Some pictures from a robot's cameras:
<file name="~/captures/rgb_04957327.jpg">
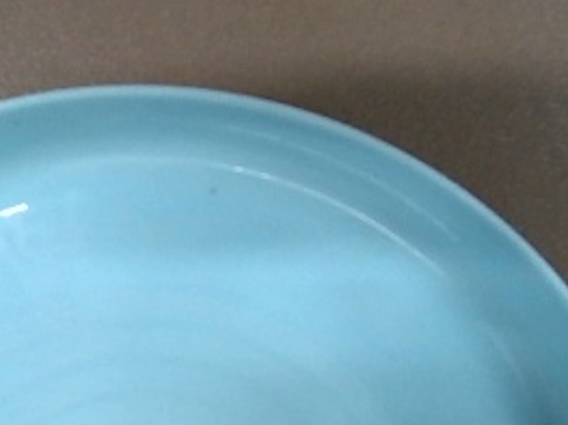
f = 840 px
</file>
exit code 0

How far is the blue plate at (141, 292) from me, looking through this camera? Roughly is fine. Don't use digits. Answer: Fifteen centimetres
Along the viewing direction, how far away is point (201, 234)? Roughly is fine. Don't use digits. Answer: Fifteen centimetres
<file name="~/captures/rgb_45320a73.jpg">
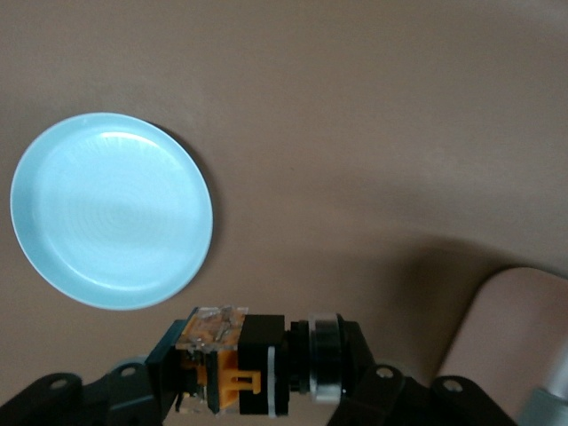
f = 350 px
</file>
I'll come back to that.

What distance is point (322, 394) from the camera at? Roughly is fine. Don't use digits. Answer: Thirteen centimetres
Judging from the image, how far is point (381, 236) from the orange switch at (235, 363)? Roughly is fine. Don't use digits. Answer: Twenty-five centimetres
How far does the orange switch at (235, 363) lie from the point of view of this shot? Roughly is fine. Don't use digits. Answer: Thirteen centimetres
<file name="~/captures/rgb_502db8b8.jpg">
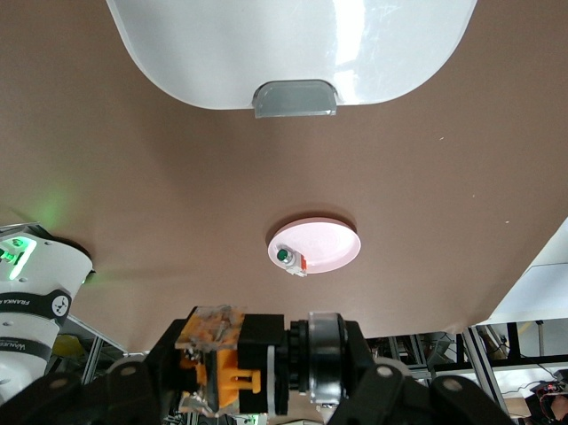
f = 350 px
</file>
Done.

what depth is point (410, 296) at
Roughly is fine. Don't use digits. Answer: Ninety-one centimetres
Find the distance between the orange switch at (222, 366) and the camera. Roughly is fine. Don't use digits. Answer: Thirteen centimetres
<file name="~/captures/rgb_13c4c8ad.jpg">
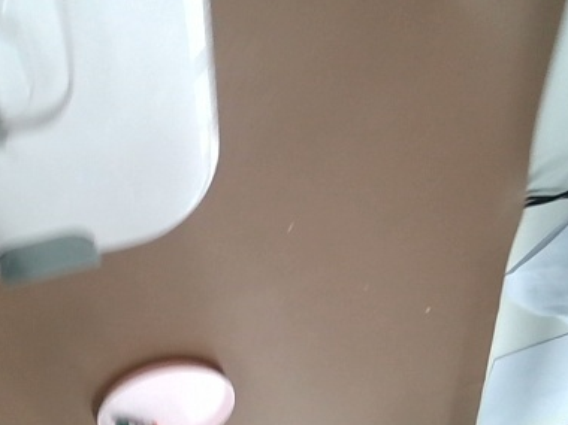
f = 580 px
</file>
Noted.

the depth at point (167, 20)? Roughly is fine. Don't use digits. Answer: Twenty-nine centimetres
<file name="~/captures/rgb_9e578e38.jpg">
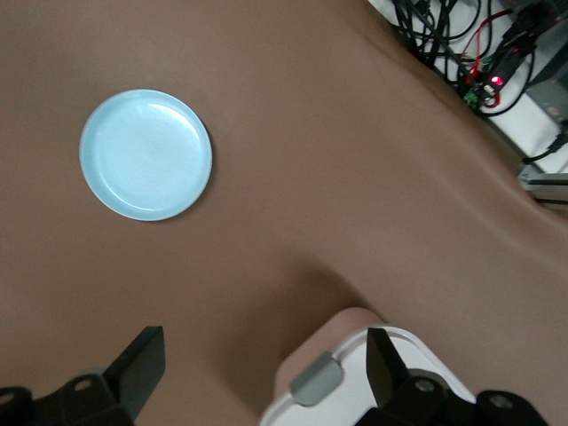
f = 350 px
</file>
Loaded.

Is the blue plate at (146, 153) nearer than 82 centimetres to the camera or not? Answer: Yes
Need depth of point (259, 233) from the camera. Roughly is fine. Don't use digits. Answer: Fifty-three centimetres
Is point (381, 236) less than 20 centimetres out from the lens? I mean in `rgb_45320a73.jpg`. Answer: No
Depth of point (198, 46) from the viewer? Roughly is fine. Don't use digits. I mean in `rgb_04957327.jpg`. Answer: Fifteen centimetres
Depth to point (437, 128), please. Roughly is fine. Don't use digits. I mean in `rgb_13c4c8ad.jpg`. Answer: Sixty-one centimetres
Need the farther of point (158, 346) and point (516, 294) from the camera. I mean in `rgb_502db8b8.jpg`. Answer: Point (516, 294)
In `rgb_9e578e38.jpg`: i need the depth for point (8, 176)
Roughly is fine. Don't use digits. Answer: Fifty centimetres
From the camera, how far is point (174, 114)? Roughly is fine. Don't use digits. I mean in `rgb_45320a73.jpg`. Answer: Thirty-two centimetres
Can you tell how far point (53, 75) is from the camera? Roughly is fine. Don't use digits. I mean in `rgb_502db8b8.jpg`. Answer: Forty centimetres
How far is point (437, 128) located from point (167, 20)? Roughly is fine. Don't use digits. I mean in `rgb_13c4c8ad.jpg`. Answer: Thirty-eight centimetres
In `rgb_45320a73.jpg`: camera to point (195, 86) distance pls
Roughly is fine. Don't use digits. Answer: Thirty-one centimetres
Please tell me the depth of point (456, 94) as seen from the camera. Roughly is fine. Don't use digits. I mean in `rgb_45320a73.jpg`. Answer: Thirty-two centimetres
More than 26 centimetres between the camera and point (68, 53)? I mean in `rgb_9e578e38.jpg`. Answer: Yes
